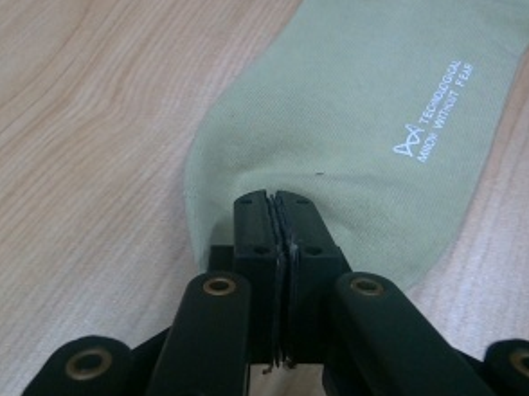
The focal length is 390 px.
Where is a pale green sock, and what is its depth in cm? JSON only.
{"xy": [353, 121], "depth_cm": 11.0}
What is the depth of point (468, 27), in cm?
13.7
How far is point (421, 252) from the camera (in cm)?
10.7
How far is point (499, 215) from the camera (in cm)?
11.2
